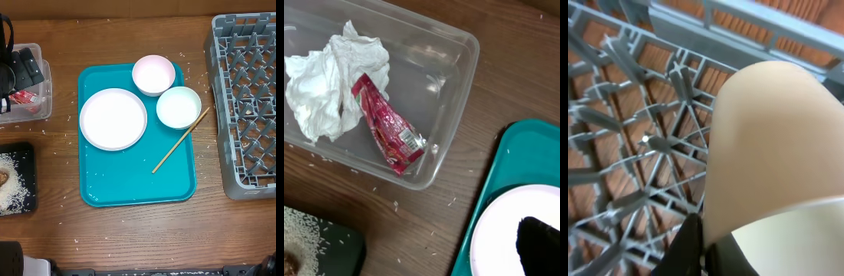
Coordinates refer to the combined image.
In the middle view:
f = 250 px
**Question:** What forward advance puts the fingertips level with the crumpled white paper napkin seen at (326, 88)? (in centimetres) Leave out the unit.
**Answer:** 27.4

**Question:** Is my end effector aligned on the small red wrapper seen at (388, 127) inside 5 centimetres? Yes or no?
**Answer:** No.

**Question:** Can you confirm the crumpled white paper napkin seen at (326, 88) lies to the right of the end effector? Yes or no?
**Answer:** No.

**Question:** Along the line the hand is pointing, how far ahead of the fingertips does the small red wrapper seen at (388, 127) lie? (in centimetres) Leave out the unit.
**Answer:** 23.7

